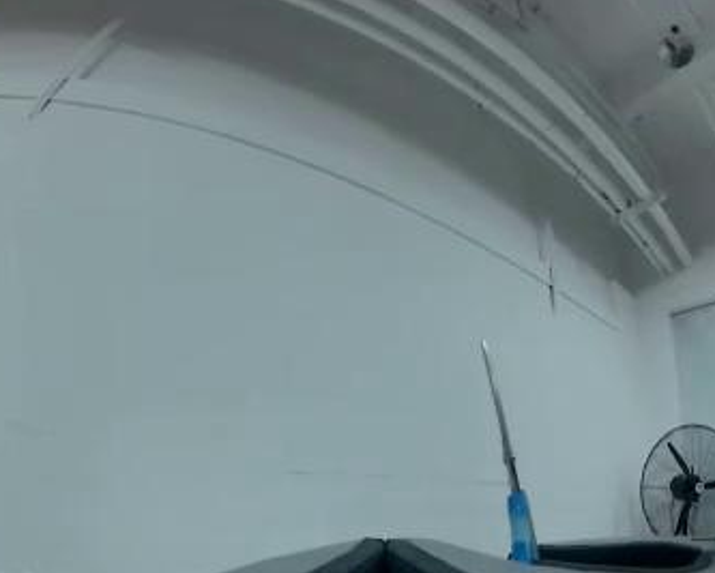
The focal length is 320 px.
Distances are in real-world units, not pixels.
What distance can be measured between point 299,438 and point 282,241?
647 millimetres

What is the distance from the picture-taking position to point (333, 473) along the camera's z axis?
2.750 feet

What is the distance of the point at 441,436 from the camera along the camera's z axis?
104.3cm

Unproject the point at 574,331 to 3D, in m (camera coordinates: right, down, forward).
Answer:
(1.307, 0.210, 1.721)

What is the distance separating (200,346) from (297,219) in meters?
0.555

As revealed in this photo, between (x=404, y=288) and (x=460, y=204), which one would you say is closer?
(x=404, y=288)

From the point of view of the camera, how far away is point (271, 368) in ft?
3.001

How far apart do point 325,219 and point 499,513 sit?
4.401ft

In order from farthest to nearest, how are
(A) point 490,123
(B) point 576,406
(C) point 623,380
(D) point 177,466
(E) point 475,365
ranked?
(A) point 490,123
(C) point 623,380
(B) point 576,406
(E) point 475,365
(D) point 177,466

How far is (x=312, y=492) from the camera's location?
78.7cm

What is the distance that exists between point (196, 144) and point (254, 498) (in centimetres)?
120.2

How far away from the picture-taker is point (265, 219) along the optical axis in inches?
44.44

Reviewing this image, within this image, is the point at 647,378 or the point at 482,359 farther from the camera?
the point at 647,378

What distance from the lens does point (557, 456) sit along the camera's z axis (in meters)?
1.260

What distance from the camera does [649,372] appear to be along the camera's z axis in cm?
200.5

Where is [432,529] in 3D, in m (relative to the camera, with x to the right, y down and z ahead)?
(0.251, 0.808, 0.867)

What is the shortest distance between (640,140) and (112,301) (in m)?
3.684

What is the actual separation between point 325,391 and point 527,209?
1.805m

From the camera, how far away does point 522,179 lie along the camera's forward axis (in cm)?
215.9

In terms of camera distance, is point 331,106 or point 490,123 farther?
point 490,123

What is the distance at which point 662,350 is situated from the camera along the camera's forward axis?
6.539ft

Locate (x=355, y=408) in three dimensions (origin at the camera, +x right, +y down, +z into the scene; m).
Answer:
(-0.010, 0.378, 0.960)

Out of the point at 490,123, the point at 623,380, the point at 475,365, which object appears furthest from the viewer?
the point at 490,123
